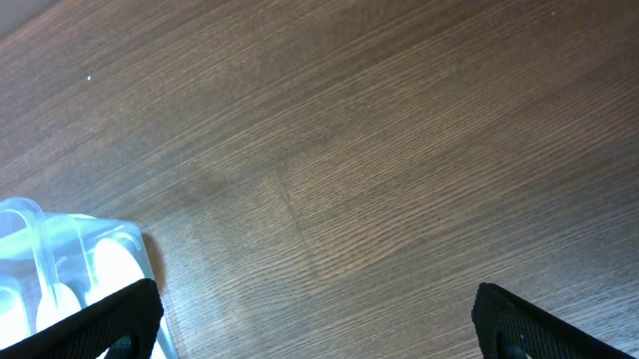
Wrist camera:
Taking depth into account, the point at <263, 313> and the point at <276, 197> are 3.6 inches apart.
Depth-wise, of the point at <342, 227> and the point at <130, 316>, the nearer is the point at <130, 316>.
The point at <455, 161> sits 9.6 inches from the camera.
